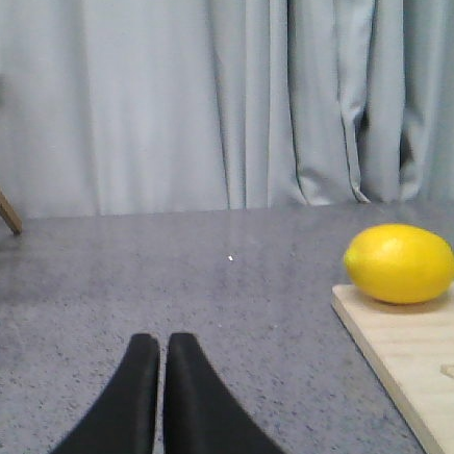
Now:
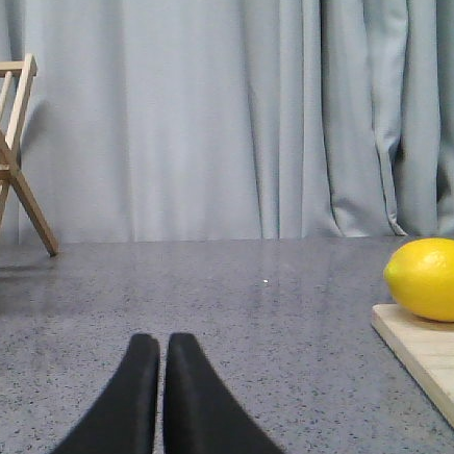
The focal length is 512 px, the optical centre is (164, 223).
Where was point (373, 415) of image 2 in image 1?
[329, 405]
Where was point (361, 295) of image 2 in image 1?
[323, 270]
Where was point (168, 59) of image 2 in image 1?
[128, 26]
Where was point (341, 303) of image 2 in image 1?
[303, 281]
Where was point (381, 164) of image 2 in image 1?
[346, 133]
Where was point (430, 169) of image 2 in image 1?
[394, 137]
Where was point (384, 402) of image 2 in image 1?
[340, 390]
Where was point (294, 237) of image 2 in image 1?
[260, 207]
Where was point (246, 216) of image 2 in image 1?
[212, 187]
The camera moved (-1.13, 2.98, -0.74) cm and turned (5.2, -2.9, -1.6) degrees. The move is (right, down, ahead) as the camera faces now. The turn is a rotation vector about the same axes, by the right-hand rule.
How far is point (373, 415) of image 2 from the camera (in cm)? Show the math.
Same point in image 1: (329, 405)
Lens distortion: small
Corrected for the turn = (329, 405) rotated by (-5.2, 2.9, 1.6) degrees = (359, 468)
Parallax in y = 468 - 415 = 53 px
Pixels from centre = 468 - 223 = 245 px
Depth = (focal length · move down - pixels from centre · move ahead) / parallax = (512 · 2.98 - 245 · (-0.74)) / 53 = (1525.76 - (-181.3)) / 53 = 1707.06 / 53 = 32.2 cm
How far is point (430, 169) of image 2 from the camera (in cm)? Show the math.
Same point in image 1: (394, 137)
Lens distortion: small
Corrected for the turn = (394, 137) rotated by (-5.2, 2.9, 1.6) degrees = (425, 190)
Parallax in y = 190 - 169 = 21 px
Pixels from centre = 190 - 223 = -33 px
Depth = (focal length · move down - pixels from centre · move ahead) / parallax = (512 · 2.98 - (-33) · (-0.74)) / 21 = (1525.76 - 24.42) / 21 = 1501.34 / 21 = 71.5 cm
